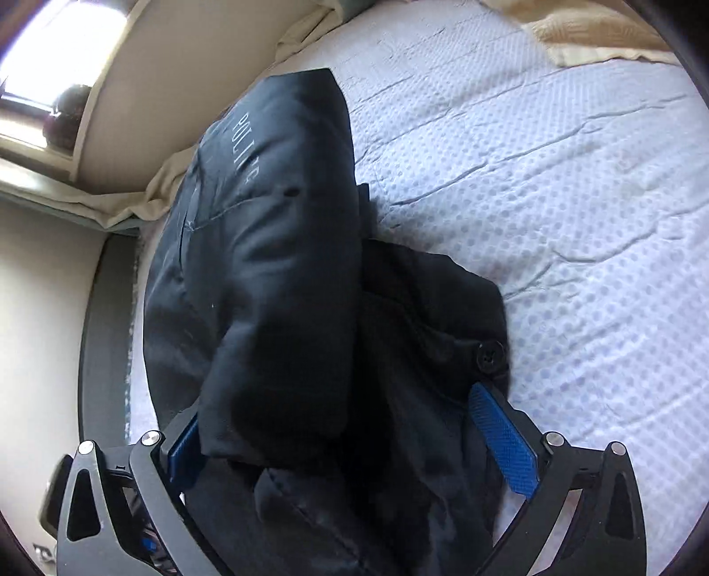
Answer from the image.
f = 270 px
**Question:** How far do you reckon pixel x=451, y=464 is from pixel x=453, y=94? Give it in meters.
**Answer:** It comes to 0.248 m.

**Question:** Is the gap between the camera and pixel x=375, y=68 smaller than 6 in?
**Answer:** No

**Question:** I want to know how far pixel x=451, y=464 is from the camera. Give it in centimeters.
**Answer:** Somewhere near 9.0 cm.

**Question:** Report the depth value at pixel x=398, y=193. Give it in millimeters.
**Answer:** 172 mm or so.

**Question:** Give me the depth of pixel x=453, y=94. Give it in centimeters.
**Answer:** Its depth is about 16.1 cm.

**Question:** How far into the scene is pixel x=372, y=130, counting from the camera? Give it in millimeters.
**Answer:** 208 mm, roughly.

